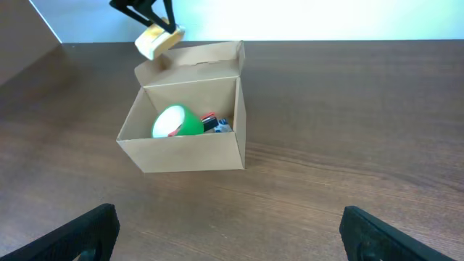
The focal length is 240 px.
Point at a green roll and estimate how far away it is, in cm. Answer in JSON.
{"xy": [176, 118], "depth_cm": 41.9}
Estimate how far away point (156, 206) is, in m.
0.392
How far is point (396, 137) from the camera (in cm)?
40.0
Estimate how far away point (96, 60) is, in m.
0.813
